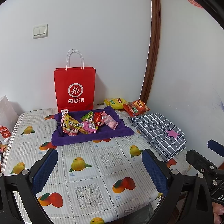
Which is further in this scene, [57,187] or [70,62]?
[70,62]

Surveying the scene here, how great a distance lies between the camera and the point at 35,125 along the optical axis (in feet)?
1.558

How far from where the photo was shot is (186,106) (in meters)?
0.569

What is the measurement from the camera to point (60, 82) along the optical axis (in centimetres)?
50.0

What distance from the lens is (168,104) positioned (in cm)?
70.9

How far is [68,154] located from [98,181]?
0.165 metres

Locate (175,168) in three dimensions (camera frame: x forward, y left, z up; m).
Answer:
(0.361, -0.290, -0.237)

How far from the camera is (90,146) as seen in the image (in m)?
0.427

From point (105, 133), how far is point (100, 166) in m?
0.160

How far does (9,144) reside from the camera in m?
0.314

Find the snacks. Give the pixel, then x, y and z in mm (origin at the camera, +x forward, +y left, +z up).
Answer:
(88, 123), at (447, 102, -51)

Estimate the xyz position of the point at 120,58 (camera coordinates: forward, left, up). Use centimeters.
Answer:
(68.1, -6.9, 38.2)

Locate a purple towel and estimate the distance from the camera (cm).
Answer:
(91, 136), 44.6 cm

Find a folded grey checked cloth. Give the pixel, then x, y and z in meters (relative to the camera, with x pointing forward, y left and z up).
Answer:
[158,134], at (0.515, -0.250, -0.115)

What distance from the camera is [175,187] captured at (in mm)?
50

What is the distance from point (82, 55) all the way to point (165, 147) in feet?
2.234

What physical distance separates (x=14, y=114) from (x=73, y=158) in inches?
20.92

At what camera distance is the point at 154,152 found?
43.4 centimetres

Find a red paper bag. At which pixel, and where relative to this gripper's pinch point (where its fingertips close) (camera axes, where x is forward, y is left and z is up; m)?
(75, 89), offset (0.426, 0.186, 0.171)

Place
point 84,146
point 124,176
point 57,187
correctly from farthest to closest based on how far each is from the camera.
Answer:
point 84,146 > point 124,176 > point 57,187

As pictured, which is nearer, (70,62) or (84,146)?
(84,146)

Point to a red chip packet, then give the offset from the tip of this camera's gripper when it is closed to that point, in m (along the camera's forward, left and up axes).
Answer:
(136, 107), offset (0.584, -0.181, 0.075)

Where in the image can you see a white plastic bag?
[2,117]
